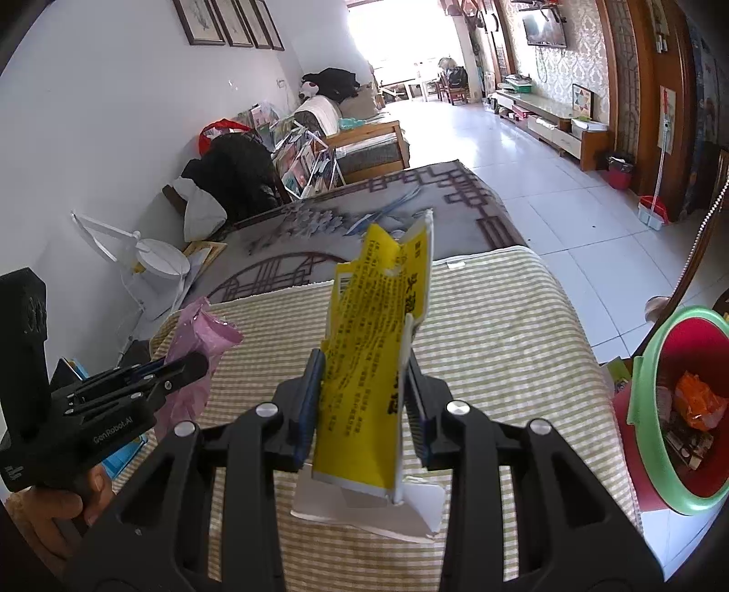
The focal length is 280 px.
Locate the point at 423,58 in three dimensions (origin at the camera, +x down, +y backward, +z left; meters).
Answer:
(-4.056, -3.705, -1.103)

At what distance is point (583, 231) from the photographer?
127.5cm

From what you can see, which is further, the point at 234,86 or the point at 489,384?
the point at 234,86

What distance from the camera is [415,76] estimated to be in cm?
404.1

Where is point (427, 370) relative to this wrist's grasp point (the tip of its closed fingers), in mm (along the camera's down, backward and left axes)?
(58, -167, -71)

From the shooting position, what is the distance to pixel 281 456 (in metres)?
0.065

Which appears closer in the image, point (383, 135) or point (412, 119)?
point (383, 135)

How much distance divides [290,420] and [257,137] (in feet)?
3.375

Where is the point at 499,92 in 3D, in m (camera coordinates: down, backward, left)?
(-2.460, -2.616, -1.738)

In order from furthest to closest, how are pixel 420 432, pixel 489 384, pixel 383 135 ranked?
pixel 383 135, pixel 489 384, pixel 420 432

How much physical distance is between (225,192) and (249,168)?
4.62 inches

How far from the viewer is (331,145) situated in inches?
70.73

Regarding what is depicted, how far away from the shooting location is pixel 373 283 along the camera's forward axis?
0.121m

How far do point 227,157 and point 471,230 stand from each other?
0.796 metres

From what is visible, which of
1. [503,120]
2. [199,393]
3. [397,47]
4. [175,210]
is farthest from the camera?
[397,47]

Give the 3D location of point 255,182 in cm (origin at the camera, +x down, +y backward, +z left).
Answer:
(-35.3, -86.6, 36.5)

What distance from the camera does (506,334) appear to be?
29.2 centimetres

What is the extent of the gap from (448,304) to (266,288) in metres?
0.322

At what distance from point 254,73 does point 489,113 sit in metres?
3.225

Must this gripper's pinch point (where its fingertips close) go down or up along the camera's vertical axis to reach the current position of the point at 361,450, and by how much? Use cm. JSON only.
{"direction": "down", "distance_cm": 2.1}

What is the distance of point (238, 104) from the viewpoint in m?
1.271

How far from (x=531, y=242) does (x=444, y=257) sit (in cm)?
127.1

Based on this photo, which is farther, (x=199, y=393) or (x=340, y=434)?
(x=199, y=393)

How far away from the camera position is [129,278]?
508 mm

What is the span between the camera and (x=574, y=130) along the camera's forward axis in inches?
62.52

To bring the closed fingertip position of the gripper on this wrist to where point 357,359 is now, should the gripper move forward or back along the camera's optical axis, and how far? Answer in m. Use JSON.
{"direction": "back", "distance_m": 0.024}

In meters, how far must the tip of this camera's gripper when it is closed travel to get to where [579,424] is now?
0.246
